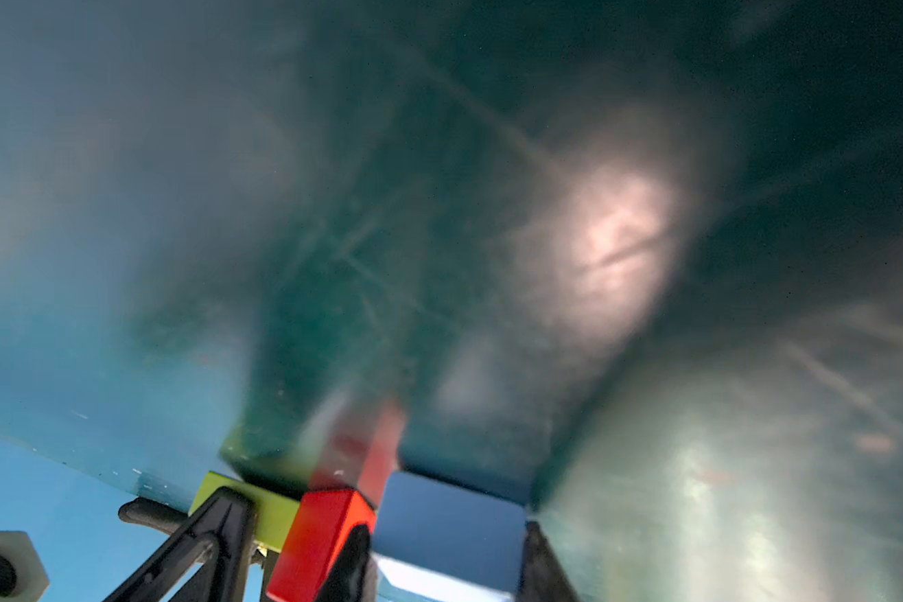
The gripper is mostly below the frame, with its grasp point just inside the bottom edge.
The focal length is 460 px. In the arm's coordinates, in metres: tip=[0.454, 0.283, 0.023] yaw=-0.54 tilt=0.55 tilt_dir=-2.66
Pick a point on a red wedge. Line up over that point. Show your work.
Red wedge: pixel (320, 544)
Spot straight below the gripper: (447, 578)
Gap right in the picture ≈ -0.036 m
Gap up in the picture ≈ -0.035 m (measured parallel to the ground, though from here the point appears above the landing spot)
Picture right, in the arm's axes = (cos(yaw), sin(yaw)) = (cos(-0.54), sin(-0.54)) = (0.858, -0.514)
Picture up, in the arm's axes = (-sin(yaw), cos(yaw)) = (0.514, 0.858)
Move = gap right × picture right + gap up × picture up = -0.036 × (0.858, -0.514) + (-0.035) × (0.514, 0.858) = (-0.049, -0.012) m
New position = tip + move = (0.454, 0.283) + (-0.049, -0.012) = (0.405, 0.271) m
Length of the move = √((-0.049)² + (-0.012)²) = 0.050 m
Lined up already (within 0.02 m)? 0.050 ≥ 0.02, so no
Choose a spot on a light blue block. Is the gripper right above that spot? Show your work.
Light blue block: pixel (450, 535)
Spot straight below the gripper: (447, 578)
Gap right in the picture ≈ -0.001 m
Gap up in the picture ≈ 0.016 m
Picture right, in the arm's axes = (cos(yaw), sin(yaw)) = (cos(-0.54), sin(-0.54)) = (0.858, -0.514)
Picture up, in the arm's axes = (-sin(yaw), cos(yaw)) = (0.514, 0.858)
Move = gap right × picture right + gap up × picture up = -0.001 × (0.858, -0.514) + 0.016 × (0.514, 0.858) = (0.007, 0.014) m
New position = tip + move = (0.454, 0.283) + (0.007, 0.014) = (0.461, 0.297) m
Length of the move = √(0.007² + 0.014²) = 0.016 m
Lined up (within 0.02 m)? 0.016 < 0.02, so yes
